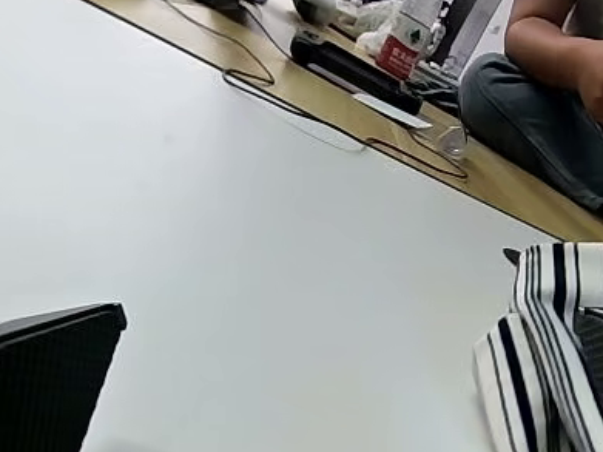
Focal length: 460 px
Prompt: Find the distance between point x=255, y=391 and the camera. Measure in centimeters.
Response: 13.4 centimeters or so.

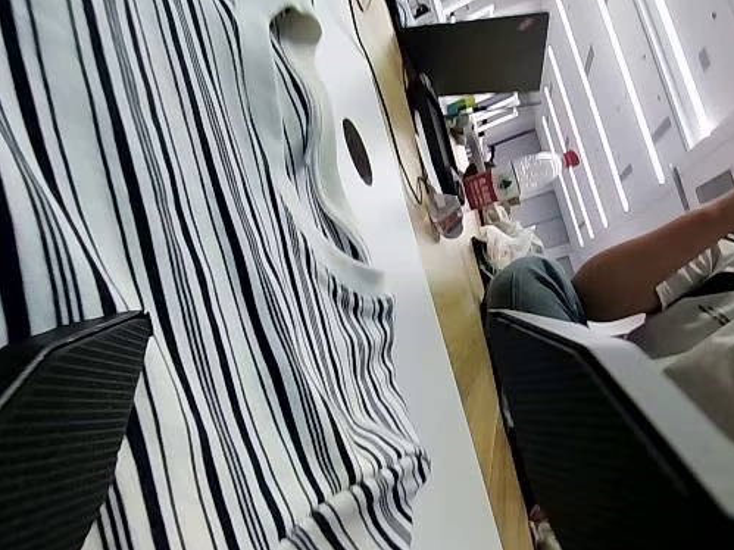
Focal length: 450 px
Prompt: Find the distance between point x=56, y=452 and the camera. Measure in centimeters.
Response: 6.4 centimeters or so.

